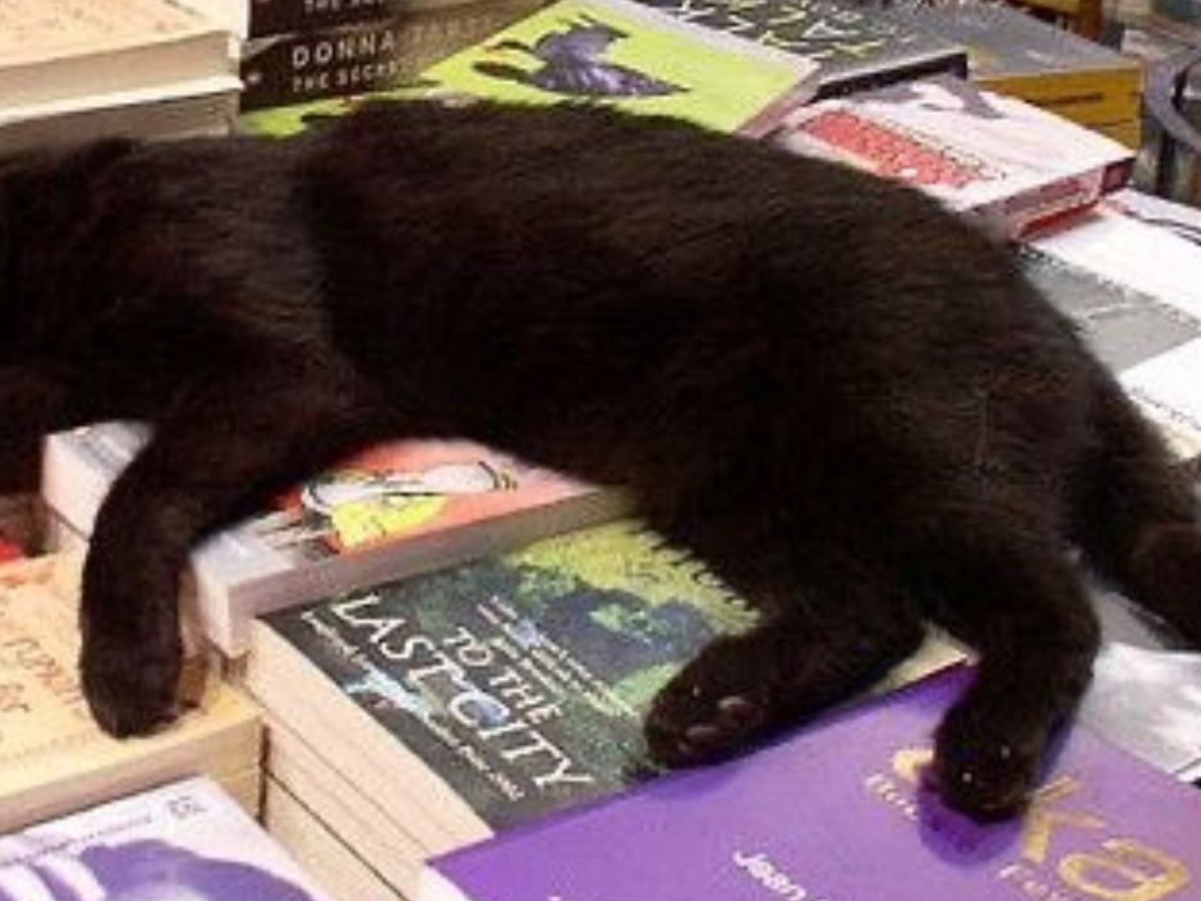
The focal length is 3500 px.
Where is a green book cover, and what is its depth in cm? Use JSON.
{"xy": [520, 663], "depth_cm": 76.6}
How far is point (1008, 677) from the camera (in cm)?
74.4
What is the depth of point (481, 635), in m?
0.774
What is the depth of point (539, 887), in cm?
67.7
